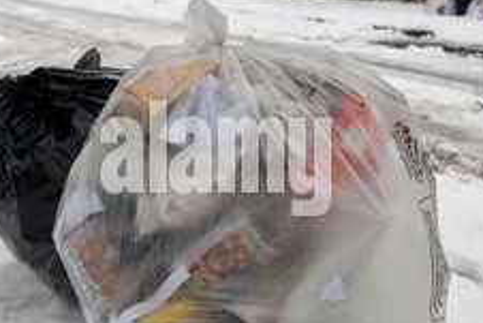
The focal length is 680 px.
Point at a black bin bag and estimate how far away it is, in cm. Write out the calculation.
Location: (35, 155)
Edges: (16, 255), (52, 69)
Apparent size = √((52 − 16)² + (255 − 69)²) = 189 px
Actual size ≈ 37.3 cm
Depth = focal length × actual size / apparent size = 680 × 37.3 / 189 = 134.2 cm
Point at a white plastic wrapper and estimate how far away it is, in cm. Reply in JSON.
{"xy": [261, 264], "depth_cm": 95.3}
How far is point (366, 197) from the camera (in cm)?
98.4
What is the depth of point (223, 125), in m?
0.984
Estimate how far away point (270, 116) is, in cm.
98.8
